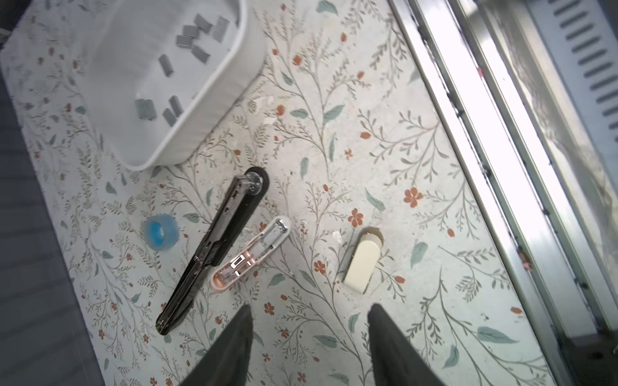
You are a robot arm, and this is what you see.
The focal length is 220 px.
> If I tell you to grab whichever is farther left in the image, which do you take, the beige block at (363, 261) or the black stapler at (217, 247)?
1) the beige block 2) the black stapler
2
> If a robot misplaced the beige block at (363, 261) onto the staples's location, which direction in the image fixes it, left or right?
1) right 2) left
1
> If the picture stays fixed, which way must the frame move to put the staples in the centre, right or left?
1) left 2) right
1
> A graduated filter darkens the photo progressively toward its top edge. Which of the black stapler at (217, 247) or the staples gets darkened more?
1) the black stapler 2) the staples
2
